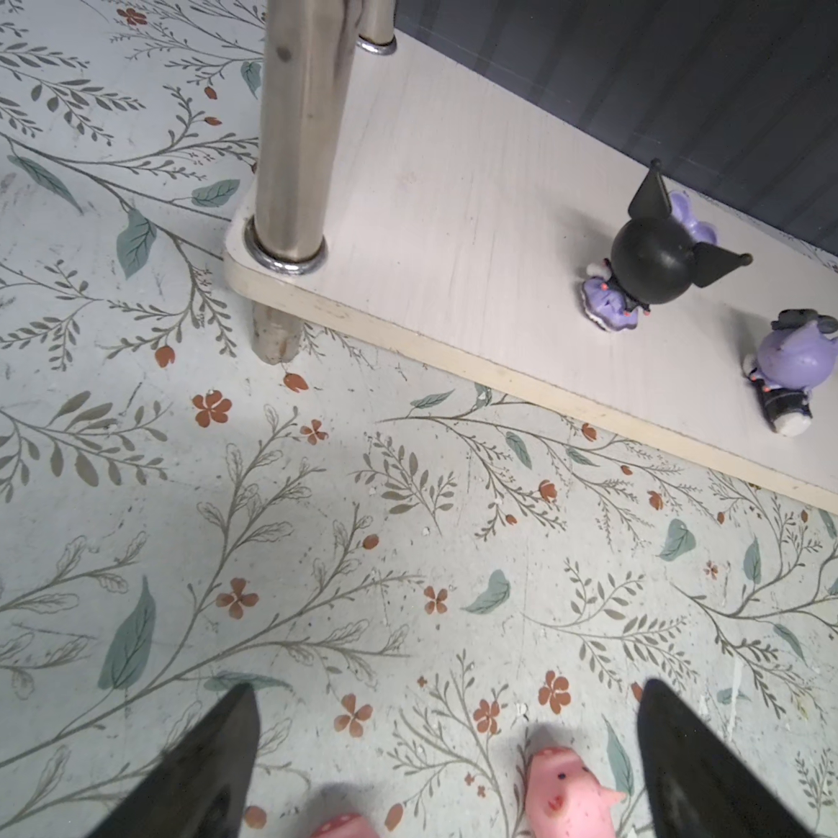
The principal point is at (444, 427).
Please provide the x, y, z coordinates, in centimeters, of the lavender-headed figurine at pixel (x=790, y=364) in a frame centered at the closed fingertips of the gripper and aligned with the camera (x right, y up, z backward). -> 17.4, 8.3, -15.1
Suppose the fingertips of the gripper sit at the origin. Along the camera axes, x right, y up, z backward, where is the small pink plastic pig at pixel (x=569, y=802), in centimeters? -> 4.6, -7.9, -8.8
